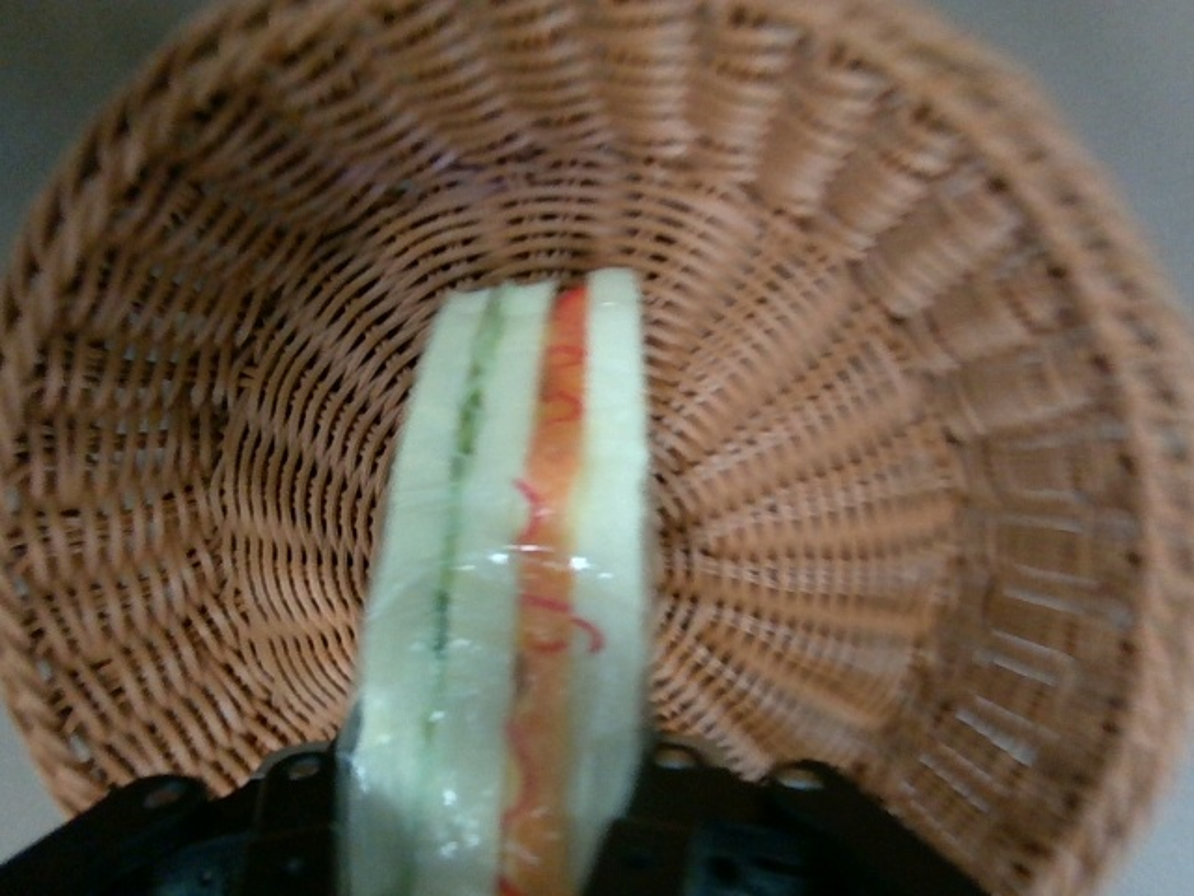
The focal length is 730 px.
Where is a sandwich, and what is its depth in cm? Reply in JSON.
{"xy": [515, 596], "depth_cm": 12.8}
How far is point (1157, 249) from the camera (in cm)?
18.9
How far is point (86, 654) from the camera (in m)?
0.195
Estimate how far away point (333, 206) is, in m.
0.189
